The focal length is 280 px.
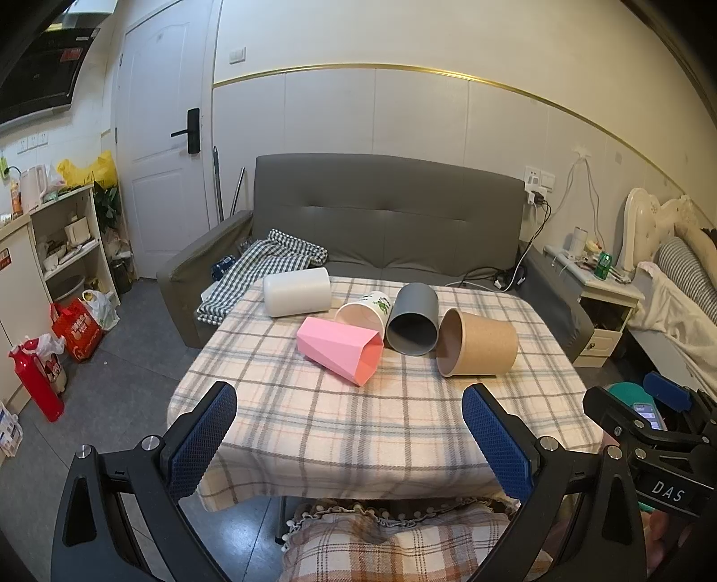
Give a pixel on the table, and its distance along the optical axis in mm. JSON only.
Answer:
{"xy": [358, 430], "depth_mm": 267}

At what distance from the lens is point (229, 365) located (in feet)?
1.097

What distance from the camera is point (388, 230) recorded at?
1052mm

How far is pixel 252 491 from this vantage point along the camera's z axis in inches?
11.18

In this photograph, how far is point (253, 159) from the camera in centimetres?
110.1

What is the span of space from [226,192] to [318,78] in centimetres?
71.5

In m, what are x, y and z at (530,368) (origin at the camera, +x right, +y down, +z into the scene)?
(0.275, 0.093, 0.345)

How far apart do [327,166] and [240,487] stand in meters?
1.071

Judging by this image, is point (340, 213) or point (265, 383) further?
point (340, 213)

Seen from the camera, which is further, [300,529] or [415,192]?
[415,192]

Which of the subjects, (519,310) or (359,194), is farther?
(359,194)

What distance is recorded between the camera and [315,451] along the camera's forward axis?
9.53 inches

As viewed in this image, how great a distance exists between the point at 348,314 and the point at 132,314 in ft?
5.171

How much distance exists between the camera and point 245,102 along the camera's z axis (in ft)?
3.115

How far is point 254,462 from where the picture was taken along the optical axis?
243 mm

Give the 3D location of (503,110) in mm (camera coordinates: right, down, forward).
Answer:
(653, -830, 803)

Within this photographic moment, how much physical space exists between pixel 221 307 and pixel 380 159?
0.794 metres

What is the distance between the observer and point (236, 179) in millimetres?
1164
